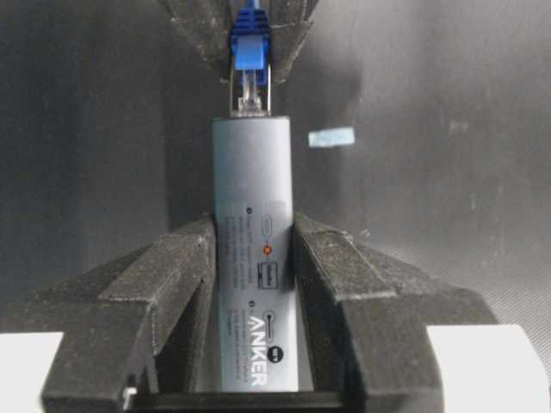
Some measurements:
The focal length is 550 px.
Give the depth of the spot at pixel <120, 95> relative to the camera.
20.6 centimetres.
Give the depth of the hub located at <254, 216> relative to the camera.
15.2 centimetres.
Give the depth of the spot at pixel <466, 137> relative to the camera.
19.7 centimetres.
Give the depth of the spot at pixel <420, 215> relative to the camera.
19.6 centimetres.
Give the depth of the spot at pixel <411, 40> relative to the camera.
20.0 centimetres.
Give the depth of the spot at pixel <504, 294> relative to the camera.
19.3 centimetres.
